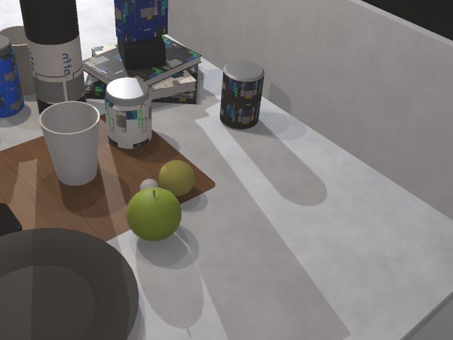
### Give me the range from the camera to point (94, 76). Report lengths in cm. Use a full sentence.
Relative to the camera, point (94, 76) sits at a depth of 104.8 centimeters.

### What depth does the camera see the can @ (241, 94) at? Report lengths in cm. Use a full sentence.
In camera coordinates, the can @ (241, 94) has a depth of 96.3 centimeters.

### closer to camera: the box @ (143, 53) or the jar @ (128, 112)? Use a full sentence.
Comparing the box @ (143, 53) with the jar @ (128, 112), the nearer to the camera is the jar.

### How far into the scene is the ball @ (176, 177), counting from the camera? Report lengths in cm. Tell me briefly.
The ball @ (176, 177) appears at a camera distance of 82.6 centimeters.

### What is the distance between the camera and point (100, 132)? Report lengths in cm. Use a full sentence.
Seen from the camera, point (100, 132) lies at a depth of 97.9 centimeters.

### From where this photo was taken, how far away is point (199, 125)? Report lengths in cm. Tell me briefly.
The camera's distance to point (199, 125) comes out to 101.8 centimeters.

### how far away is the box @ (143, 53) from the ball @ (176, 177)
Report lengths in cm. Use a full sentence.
Going straight from the ball @ (176, 177) to the box @ (143, 53) covers 32.3 centimeters.

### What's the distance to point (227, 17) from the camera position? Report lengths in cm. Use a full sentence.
From the viewpoint of this photo, point (227, 17) is 127.3 centimeters away.

